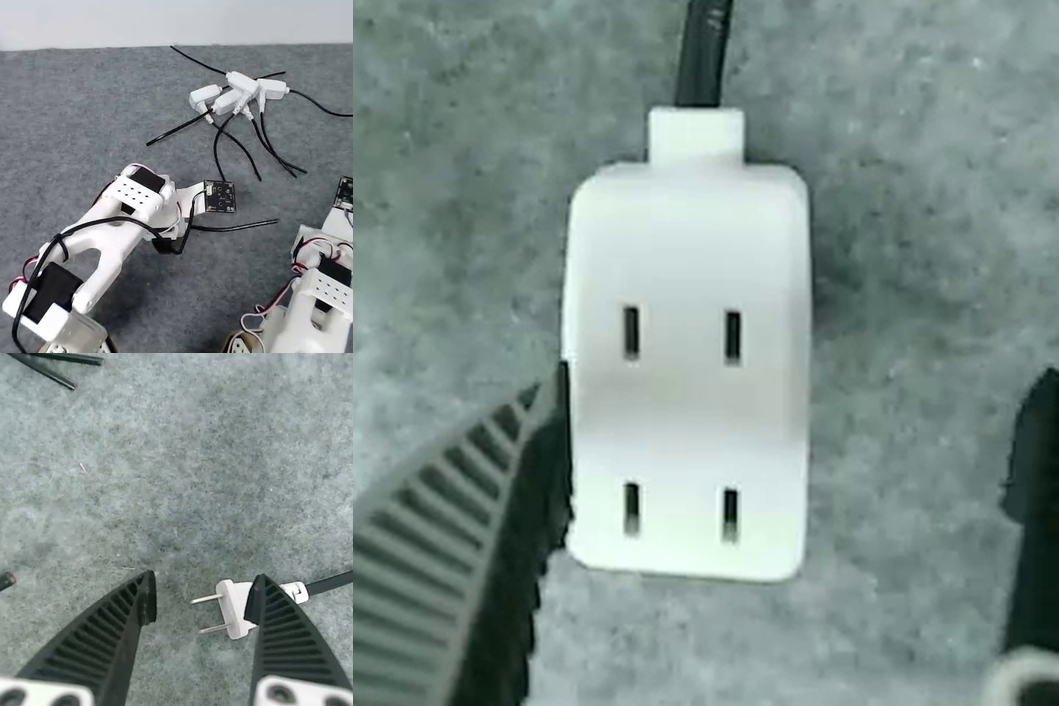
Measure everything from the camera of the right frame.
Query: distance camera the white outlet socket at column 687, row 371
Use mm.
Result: approx. 124 mm
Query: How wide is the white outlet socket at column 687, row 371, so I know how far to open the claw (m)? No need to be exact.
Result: approx. 0.03 m
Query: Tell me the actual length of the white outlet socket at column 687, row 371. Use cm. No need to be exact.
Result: approx. 6 cm
